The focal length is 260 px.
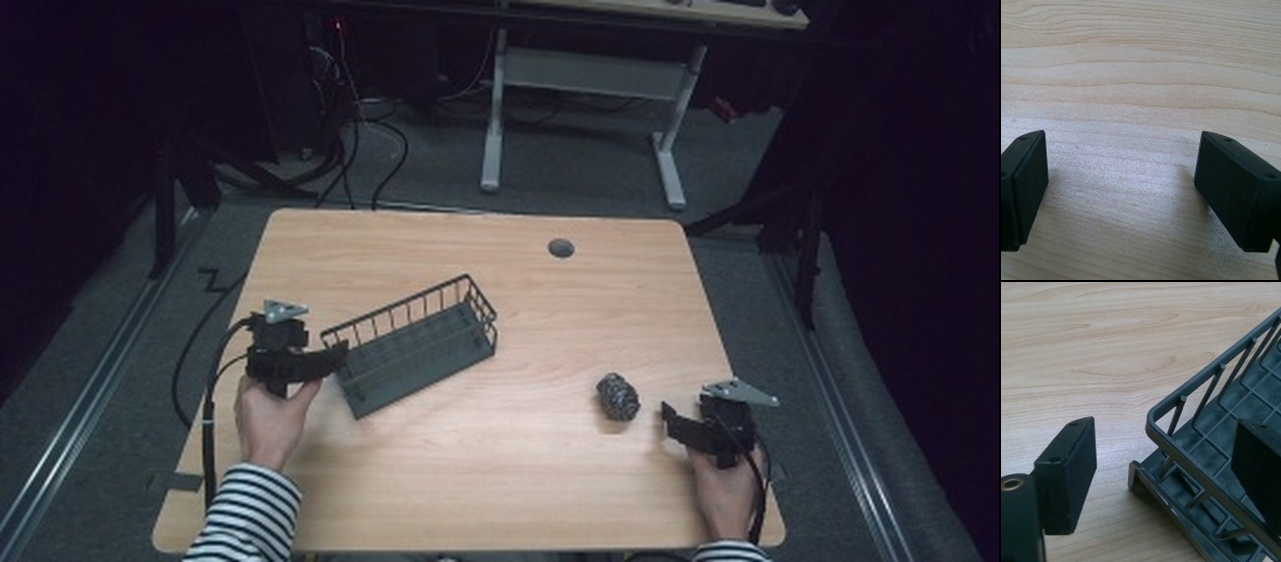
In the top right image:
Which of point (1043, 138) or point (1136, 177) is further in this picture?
point (1136, 177)

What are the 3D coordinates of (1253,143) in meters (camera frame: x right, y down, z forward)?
(0.051, 0.002, 0.127)

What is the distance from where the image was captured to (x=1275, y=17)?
17.7 cm

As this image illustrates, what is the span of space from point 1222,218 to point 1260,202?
0.052ft

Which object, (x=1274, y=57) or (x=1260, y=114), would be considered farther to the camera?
(x=1274, y=57)

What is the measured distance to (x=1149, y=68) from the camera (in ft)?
0.46

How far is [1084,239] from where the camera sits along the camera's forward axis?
0.09 meters

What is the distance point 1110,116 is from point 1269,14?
0.429 feet

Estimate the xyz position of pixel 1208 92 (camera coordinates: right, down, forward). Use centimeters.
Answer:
(3.4, -2.4, 13.8)

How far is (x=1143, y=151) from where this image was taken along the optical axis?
116 millimetres

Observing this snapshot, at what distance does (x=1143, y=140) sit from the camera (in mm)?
119

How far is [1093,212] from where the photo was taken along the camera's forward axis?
100 millimetres

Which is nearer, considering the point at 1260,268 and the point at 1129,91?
the point at 1260,268

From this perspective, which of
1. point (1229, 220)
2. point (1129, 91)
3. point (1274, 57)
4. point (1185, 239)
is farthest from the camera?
point (1274, 57)

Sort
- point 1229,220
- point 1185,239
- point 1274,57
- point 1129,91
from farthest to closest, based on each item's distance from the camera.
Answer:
point 1274,57, point 1129,91, point 1185,239, point 1229,220

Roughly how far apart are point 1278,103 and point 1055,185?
0.12m

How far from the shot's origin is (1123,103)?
0.418ft

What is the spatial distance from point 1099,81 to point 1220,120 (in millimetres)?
63

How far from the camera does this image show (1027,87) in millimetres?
124

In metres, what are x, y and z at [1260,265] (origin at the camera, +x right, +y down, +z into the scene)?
(0.042, 0.045, 0.099)

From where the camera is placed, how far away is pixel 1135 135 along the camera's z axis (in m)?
0.12

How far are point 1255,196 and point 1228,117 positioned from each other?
0.225 feet
